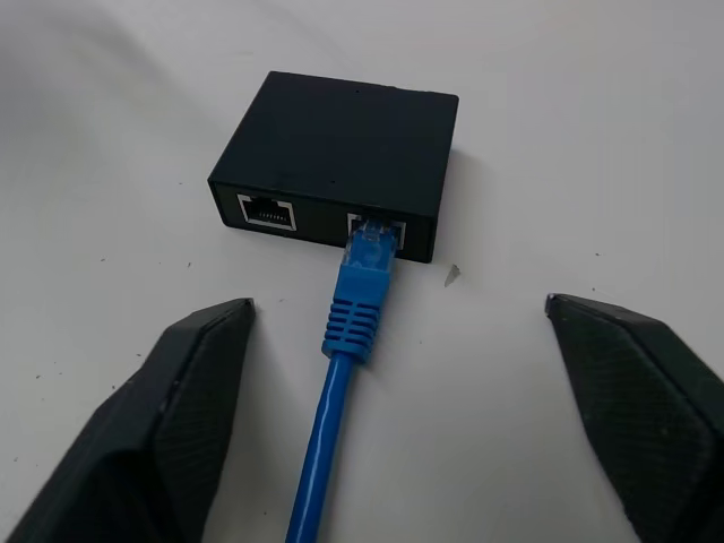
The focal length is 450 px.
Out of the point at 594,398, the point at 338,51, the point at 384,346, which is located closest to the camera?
the point at 594,398

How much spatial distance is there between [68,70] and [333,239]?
0.12 m

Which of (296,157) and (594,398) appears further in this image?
(296,157)

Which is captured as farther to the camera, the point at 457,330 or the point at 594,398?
the point at 457,330

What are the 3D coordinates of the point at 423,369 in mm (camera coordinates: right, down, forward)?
(15, 22, 99)

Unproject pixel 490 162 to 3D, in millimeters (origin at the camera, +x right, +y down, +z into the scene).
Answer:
(40, -32, 132)

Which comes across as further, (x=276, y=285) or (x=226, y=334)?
(x=276, y=285)

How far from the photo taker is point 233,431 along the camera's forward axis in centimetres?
9.1

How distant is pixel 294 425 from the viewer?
9.2cm

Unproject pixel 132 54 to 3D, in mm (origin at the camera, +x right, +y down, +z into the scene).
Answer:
(-83, -81, 164)

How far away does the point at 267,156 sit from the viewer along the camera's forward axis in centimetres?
11.0

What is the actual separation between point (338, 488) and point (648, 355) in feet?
0.19

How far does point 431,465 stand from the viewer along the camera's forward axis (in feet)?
0.29

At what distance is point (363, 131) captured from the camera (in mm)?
116

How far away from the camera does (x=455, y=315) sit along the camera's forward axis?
106 mm

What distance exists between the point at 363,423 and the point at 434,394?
0.055ft

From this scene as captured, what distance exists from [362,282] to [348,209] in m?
0.02

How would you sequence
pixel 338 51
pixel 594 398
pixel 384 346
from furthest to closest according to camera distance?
pixel 338 51 → pixel 384 346 → pixel 594 398

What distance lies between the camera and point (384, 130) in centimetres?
11.6

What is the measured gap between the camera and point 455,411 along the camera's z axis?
0.309 feet

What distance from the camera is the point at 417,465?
3.47 inches

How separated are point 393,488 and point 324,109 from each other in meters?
0.09
